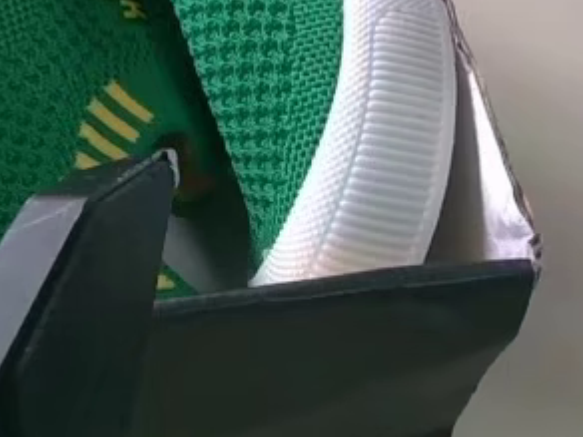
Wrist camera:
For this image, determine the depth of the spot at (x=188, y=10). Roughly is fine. About 6 inches.
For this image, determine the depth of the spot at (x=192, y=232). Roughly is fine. About 7 inches.
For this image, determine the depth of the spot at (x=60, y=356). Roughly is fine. About 3 inches.
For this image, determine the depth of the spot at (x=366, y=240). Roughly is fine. About 5 inches.
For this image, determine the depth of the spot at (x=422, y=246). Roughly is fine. About 5 inches.
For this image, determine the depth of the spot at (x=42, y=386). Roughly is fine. About 3 inches.
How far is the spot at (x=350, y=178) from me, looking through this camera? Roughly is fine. It's roughly 5 inches from the lens.
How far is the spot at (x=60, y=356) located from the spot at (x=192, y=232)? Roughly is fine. It comes to 4 inches.
